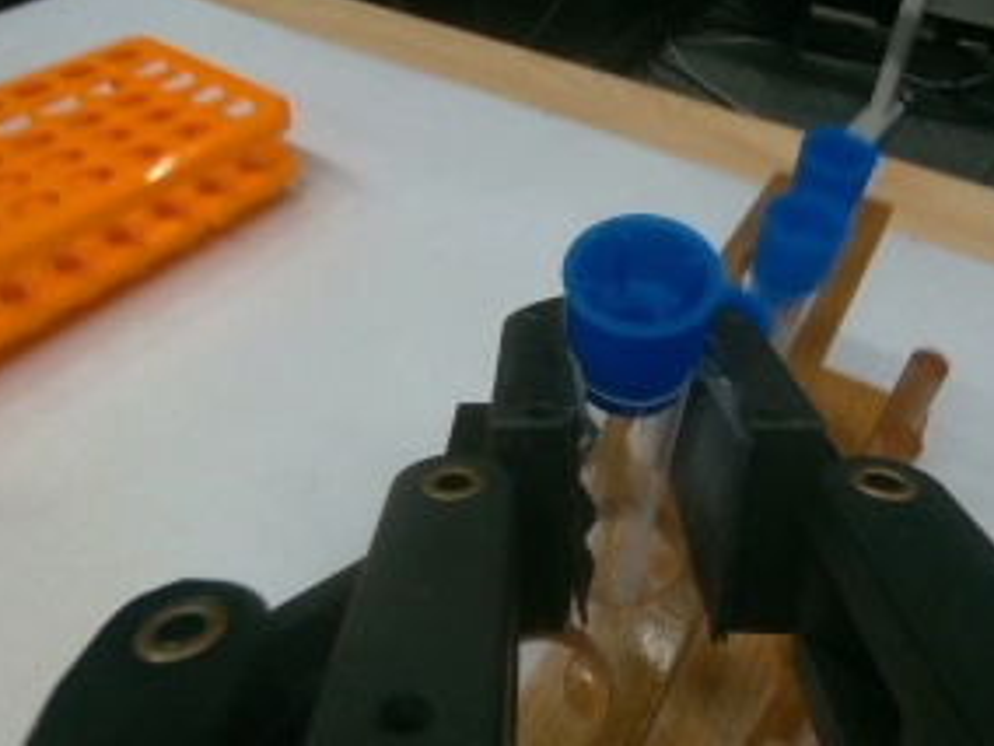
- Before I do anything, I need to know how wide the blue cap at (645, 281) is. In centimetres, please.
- 1.2 cm
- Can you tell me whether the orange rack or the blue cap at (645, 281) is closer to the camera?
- the blue cap
